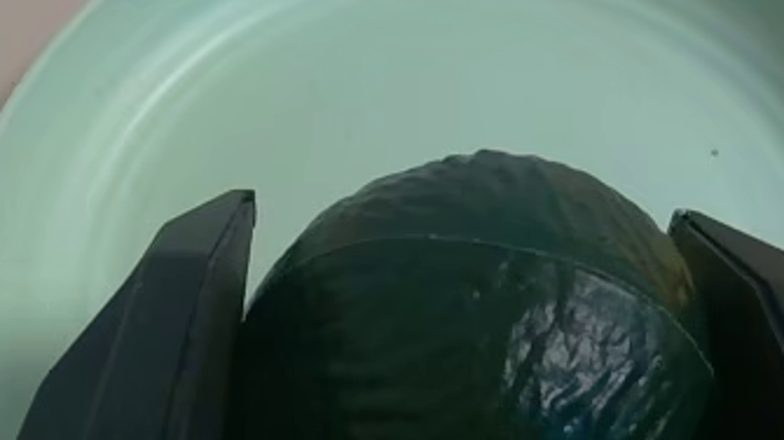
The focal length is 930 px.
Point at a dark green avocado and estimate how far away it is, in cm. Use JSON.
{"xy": [464, 382], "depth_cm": 8.8}
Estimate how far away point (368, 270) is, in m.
0.095
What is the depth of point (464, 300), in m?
0.090
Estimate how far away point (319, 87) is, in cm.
21.1
